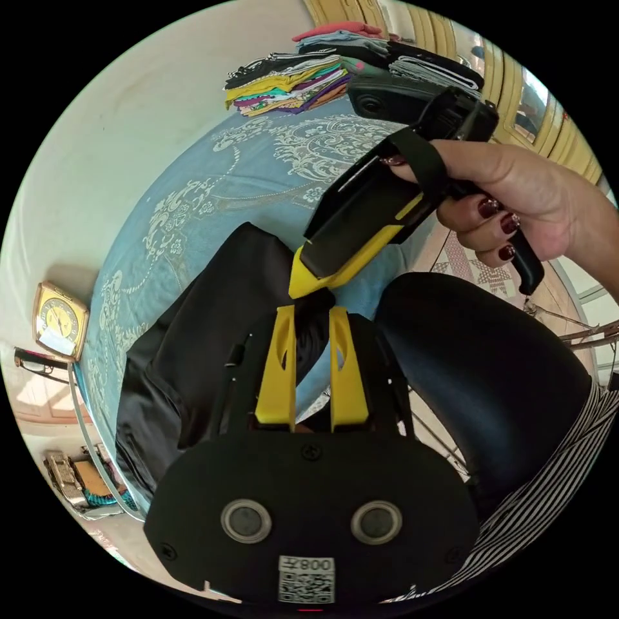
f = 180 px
Comparing point 175,197 with point 260,176, the nearer to the camera is point 260,176.
The range from the camera to point 202,220 is 44.4 cm.
The Euclidean distance from point 175,197 to point 260,176 measures 43.2 cm.
The camera's distance to point 218,238 comes out to 41.1 cm.
The estimated distance from point 309,164 to point 190,250 is 41.4 cm.
The distance from the camera to point 309,164 is 40.3 cm.
The camera is separated from point 198,411 by 30.1 cm.
